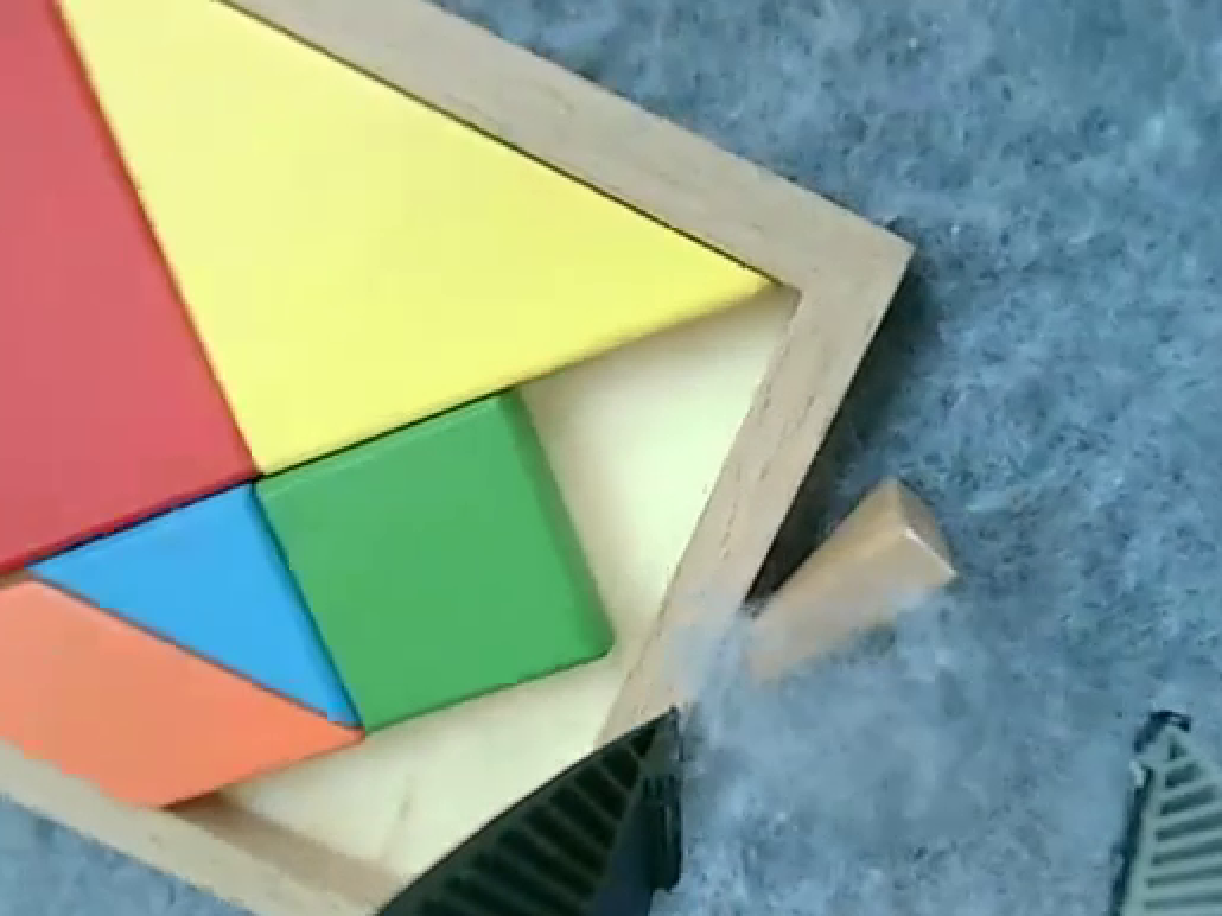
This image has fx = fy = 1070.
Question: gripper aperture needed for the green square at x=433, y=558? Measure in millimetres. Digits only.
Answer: 36

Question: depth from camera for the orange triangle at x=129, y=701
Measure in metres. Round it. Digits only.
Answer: 0.14

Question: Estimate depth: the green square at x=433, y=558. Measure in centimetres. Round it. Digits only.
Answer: 13

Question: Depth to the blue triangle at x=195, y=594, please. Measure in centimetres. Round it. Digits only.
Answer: 14

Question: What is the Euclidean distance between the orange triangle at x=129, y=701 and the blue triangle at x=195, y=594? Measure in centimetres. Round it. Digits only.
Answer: 2

